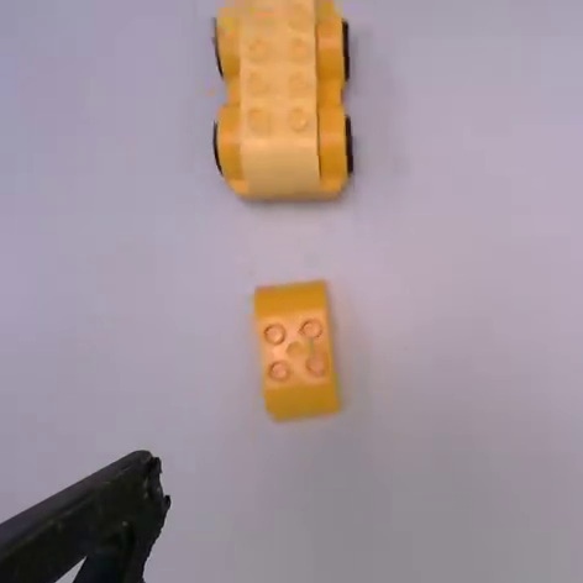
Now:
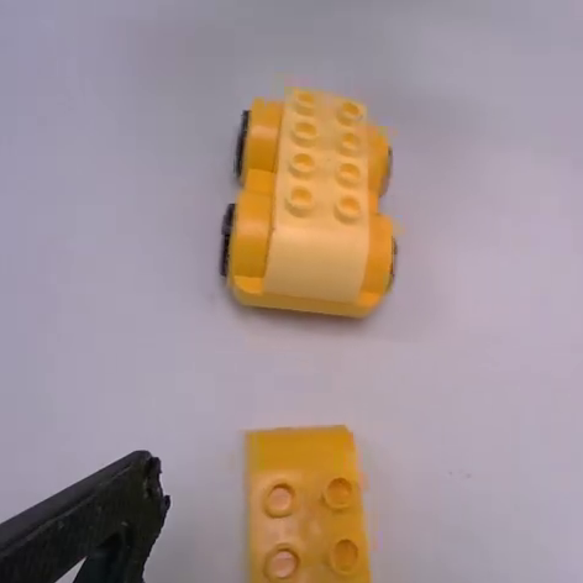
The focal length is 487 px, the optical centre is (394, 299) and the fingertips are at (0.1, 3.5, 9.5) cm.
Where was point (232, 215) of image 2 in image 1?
[216, 131]
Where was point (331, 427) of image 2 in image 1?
[311, 283]
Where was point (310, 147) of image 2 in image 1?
[264, 62]
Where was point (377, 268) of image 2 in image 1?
[333, 156]
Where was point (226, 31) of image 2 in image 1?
out of view
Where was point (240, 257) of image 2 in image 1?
[226, 165]
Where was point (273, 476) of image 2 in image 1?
[270, 319]
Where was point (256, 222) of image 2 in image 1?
[231, 138]
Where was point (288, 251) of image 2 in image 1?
[255, 160]
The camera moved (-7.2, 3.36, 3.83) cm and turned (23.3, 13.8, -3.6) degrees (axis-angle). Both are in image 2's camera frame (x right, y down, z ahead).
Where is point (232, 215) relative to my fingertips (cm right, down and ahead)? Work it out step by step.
Same point in image 1: (216, 131)
Lens distortion: small
Corrected for the turn = (216, 131) rotated by (-23.3, -13.8, 3.6) degrees = (89, 313)
Shift in x = 89 - 232 = -143 px
Pixels from centre = 89 - 394 = -305 px
Depth = (focal length * move right - pixels from centre * move ahead) / shift = (487 * (-7.2) - (-305) * 3.83) / (-143) = (-3506.4 - (-1168.15)) / (-143) = -2338.25 / (-143) = 16.4 cm
Right of the camera = (x - centre x) * depth / focal length = (232 - 394) * 16.4 / 487 = -5.5 cm
Down from the camera = (y - centre y) * depth / focal length = (215 - 299) * 16.4 / 487 = -2.8 cm
Offset = (right, down, depth) - fingertips = (-5.5, -2.8, 16.4) - (0.1, 3.5, 9.5) = (-5.6, -6.3, 6.9) cm
Between the fingers? no
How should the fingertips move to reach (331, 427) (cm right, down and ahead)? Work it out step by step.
Same point in image 1: (311, 283)
Lens distortion: small
Corrected for the turn = (311, 283) rotated by (-23.3, -13.8, 3.6) degrees = (164, 488)
Shift in x = 164 - 331 = -167 px
Pixels from centre = 164 - 394 = -230 px
Depth = (focal length * move right - pixels from centre * move ahead) / shift = (487 * (-7.2) - (-230) * 3.83) / (-167) = (-3506.4 - (-880.9)) / (-167) = -2625.5 / (-167) = 15.7 cm
Right of the camera = (x - centre x) * depth / focal length = (331 - 394) * 15.7 / 487 = -2.0 cm
Down from the camera = (y - centre y) * depth / focal length = (427 - 299) * 15.7 / 487 = 4.1 cm
Offset = (right, down, depth) - fingertips = (-2.0, 4.1, 15.7) - (0.1, 3.5, 9.5) = (-2.1, 0.6, 6.2) cm
Between the fingers? no
